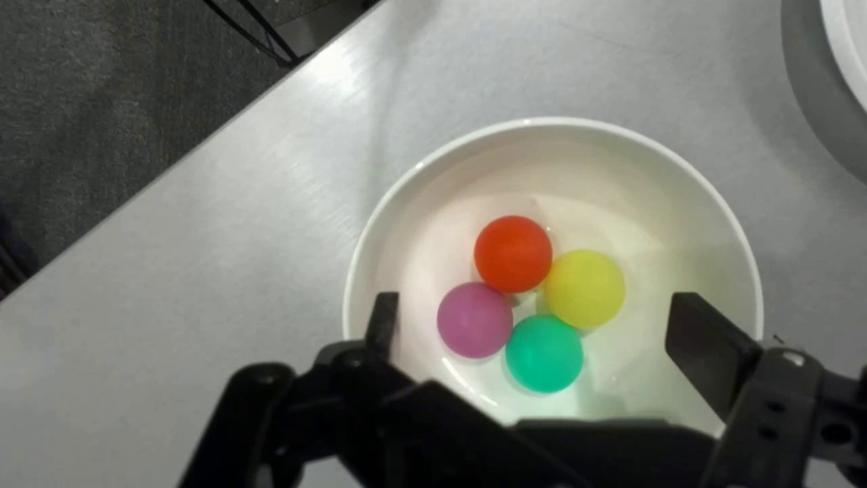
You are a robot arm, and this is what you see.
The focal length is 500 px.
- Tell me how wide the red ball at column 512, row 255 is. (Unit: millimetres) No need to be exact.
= 39
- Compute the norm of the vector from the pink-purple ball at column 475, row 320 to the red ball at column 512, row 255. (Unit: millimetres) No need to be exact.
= 37
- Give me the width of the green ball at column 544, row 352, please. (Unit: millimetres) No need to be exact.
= 37
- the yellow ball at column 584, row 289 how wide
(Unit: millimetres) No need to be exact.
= 37
